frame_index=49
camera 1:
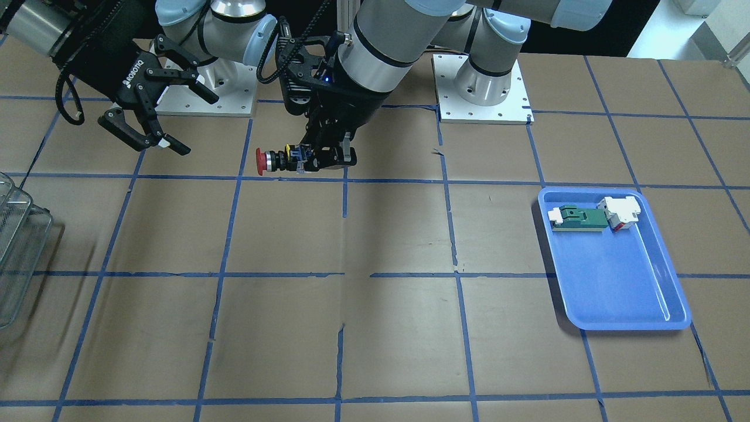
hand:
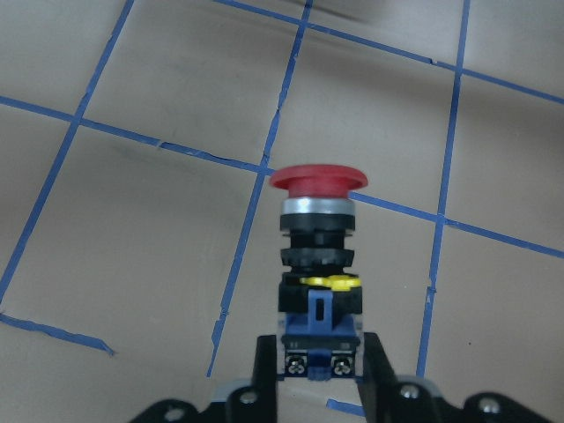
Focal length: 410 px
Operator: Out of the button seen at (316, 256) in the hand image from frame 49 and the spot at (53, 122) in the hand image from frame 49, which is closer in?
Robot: button seen at (316, 256) in the hand image from frame 49
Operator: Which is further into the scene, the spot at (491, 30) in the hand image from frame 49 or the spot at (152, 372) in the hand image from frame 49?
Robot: spot at (491, 30) in the hand image from frame 49
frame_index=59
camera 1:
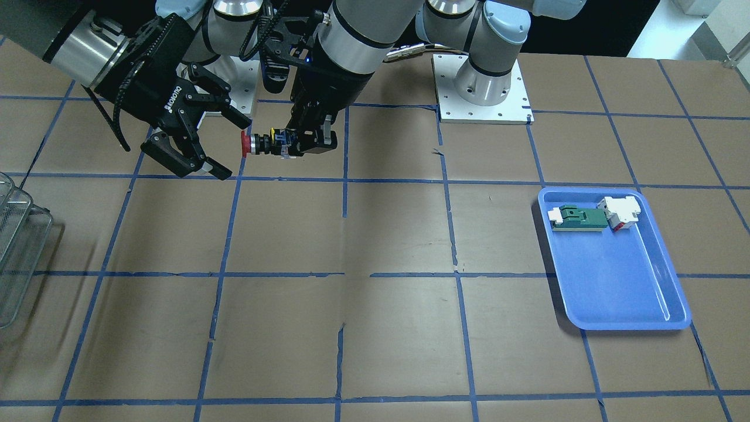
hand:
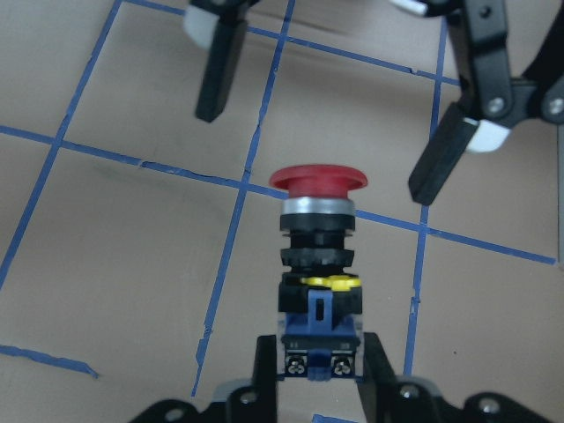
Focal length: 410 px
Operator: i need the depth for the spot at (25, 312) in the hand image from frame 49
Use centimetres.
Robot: 43.4
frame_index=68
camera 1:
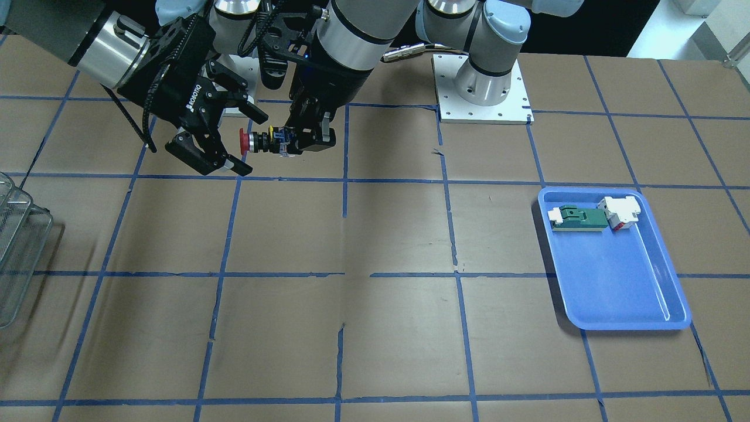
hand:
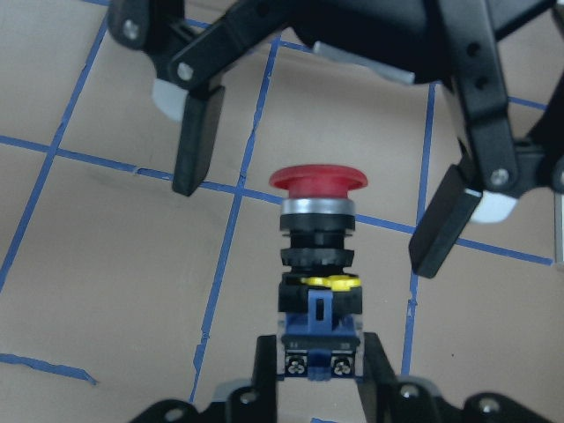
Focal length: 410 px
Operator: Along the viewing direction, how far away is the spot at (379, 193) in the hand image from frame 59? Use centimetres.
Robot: 52.1
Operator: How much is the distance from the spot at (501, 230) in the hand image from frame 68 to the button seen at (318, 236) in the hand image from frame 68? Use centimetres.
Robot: 46.1
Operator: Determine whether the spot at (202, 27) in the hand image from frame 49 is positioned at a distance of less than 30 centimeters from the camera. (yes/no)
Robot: no
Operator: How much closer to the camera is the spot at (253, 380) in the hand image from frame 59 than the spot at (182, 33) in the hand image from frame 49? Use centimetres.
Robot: 40.2
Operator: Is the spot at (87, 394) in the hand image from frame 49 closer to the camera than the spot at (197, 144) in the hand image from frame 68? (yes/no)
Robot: no
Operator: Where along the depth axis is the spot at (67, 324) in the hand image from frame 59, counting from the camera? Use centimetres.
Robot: 44.5
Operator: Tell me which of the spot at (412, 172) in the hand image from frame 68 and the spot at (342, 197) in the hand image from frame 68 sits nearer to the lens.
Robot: spot at (342, 197) in the hand image from frame 68
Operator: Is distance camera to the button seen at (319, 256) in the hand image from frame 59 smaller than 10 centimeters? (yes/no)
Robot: no
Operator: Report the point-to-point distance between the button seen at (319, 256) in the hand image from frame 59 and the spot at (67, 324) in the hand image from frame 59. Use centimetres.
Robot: 40.3
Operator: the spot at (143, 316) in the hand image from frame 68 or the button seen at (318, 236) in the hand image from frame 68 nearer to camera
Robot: button seen at (318, 236) in the hand image from frame 68
